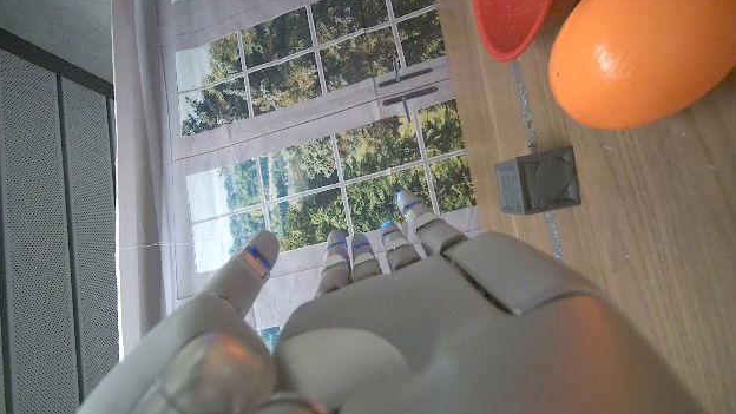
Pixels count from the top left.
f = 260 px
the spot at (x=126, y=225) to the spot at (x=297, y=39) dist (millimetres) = 625
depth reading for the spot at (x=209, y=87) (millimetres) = 710
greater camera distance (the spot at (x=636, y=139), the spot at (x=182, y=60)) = spot at (x=182, y=60)
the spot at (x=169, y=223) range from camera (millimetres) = 665
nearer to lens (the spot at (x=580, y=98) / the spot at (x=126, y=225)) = spot at (x=580, y=98)
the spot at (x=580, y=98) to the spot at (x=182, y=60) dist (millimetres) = 922
